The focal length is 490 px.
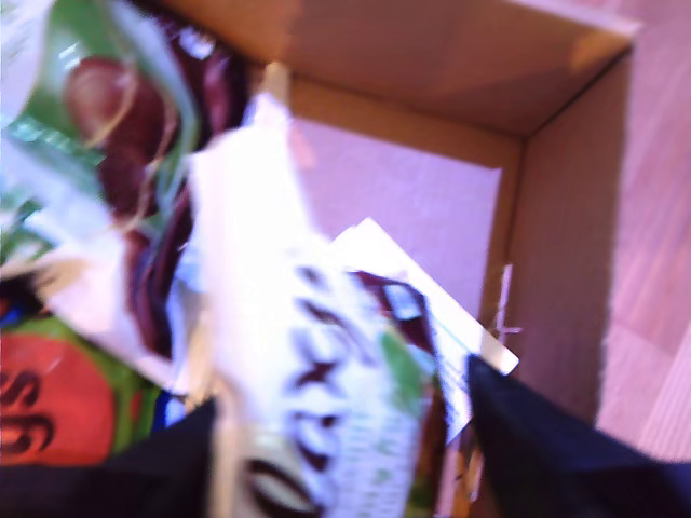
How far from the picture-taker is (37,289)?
0.121 metres

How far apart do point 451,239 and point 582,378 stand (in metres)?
0.071

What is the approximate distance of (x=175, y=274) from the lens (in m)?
0.149

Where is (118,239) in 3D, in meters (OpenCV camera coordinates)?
(-0.063, -0.007, 0.131)

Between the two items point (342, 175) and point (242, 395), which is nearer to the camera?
point (242, 395)

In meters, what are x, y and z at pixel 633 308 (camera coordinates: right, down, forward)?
(0.109, 0.017, 0.191)

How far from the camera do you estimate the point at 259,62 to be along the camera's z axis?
0.180 metres

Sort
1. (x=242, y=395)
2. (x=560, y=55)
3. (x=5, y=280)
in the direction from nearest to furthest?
(x=242, y=395), (x=5, y=280), (x=560, y=55)

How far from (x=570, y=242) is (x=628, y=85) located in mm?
46

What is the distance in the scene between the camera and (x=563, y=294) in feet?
0.485

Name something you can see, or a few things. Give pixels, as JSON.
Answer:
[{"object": "white-and-green Galaxy bag", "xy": [325, 400]}]

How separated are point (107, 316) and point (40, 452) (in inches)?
1.41

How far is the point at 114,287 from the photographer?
0.129 m

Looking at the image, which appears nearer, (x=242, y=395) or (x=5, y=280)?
(x=242, y=395)

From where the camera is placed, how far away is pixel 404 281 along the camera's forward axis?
17.8cm

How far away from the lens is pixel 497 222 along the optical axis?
0.189 m

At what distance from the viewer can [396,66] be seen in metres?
0.168

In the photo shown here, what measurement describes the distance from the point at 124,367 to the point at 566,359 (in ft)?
0.404
